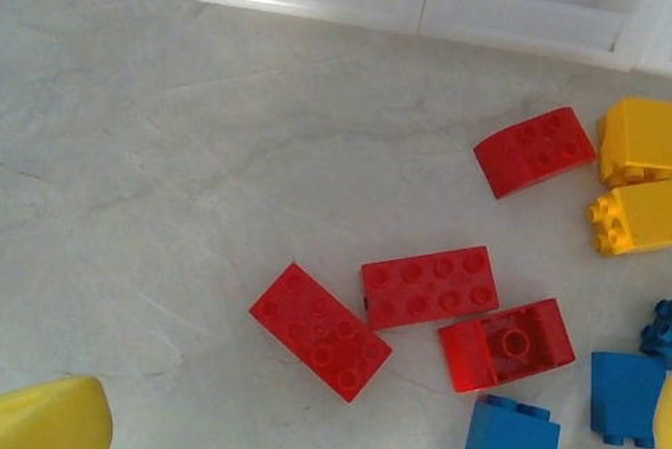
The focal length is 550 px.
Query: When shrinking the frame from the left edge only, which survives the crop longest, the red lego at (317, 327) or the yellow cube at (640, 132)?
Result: the yellow cube
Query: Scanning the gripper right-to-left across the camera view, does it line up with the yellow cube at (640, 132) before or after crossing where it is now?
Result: before
